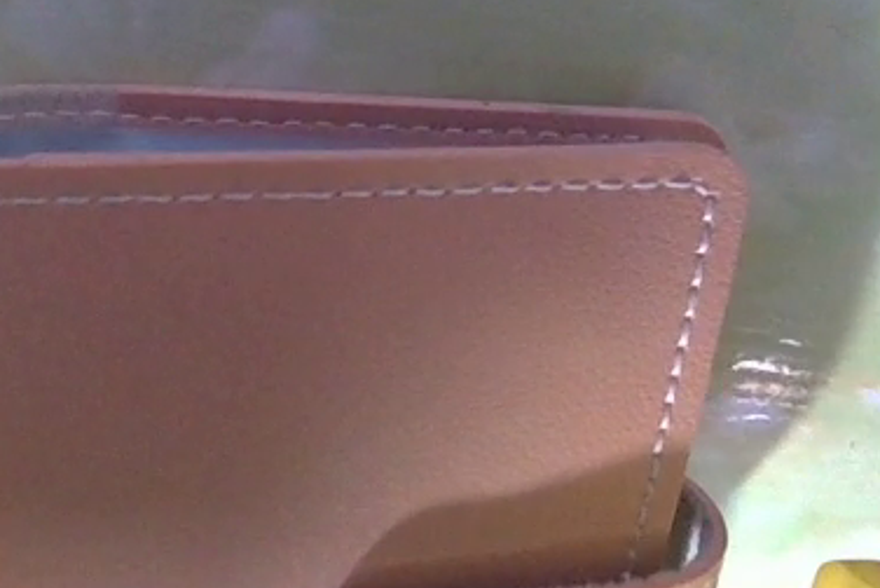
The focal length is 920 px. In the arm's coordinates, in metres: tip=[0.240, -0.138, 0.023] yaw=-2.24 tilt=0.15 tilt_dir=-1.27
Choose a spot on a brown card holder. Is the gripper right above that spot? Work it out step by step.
Brown card holder: pixel (305, 392)
Where the gripper would land: (359, 549)
Error right in the image ≈ -0.005 m
Error up in the image ≈ 0.026 m
Image right, in the arm's axes = (cos(yaw), sin(yaw)) = (cos(-2.24), sin(-2.24)) = (-0.620, -0.784)
Image up, in the arm's axes = (-sin(yaw), cos(yaw)) = (0.784, -0.620)
Move = error right × image right + error up × image up = -0.005 × (-0.620, -0.784) + 0.026 × (0.784, -0.620) = (0.023, -0.012) m
New position = tip + move = (0.240, -0.138) + (0.023, -0.012) = (0.263, -0.150) m
Distance to move = √(0.023² + (-0.012)²) = 0.026 m
Lined up (within 0.02 m)? 0.026 ≥ 0.02, so no
